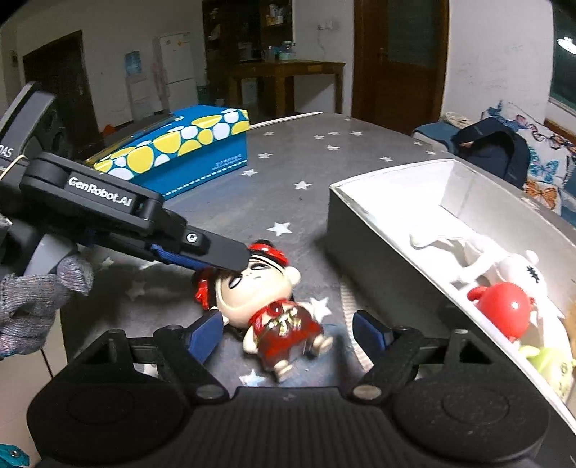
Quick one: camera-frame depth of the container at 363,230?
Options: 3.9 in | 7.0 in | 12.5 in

7.0 in

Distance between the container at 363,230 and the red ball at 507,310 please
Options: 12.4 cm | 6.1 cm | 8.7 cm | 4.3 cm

12.4 cm

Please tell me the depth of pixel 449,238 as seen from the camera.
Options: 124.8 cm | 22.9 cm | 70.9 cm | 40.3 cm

22.9 cm

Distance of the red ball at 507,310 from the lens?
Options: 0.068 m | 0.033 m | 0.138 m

0.138 m

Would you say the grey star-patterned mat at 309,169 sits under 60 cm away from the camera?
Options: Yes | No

Yes

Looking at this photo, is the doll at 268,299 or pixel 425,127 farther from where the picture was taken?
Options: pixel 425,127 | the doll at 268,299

pixel 425,127

